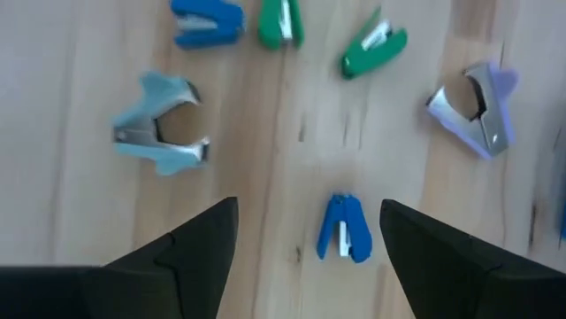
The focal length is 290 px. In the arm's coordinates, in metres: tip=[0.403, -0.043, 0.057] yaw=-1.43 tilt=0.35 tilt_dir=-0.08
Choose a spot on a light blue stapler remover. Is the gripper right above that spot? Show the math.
Light blue stapler remover: pixel (136, 126)
Where the gripper would land: (292, 189)
Offset right in the picture ≈ -0.087 m
Offset up in the picture ≈ 0.037 m
Picture right, in the arm's axes = (cos(yaw), sin(yaw)) = (cos(-1.43), sin(-1.43)) = (0.140, -0.990)
Picture up, in the arm's axes = (-sin(yaw), cos(yaw)) = (0.990, 0.140)
Move = offset right × picture right + offset up × picture up = -0.087 × (0.140, -0.990) + 0.037 × (0.990, 0.140) = (0.024, 0.091) m
Goal = tip + move = (0.403, -0.043) + (0.024, 0.091) = (0.427, 0.048) m
Distance to move = √(0.024² + 0.091²) = 0.094 m
Lined up (within 0.02 m)? 0.094 ≥ 0.02, so no
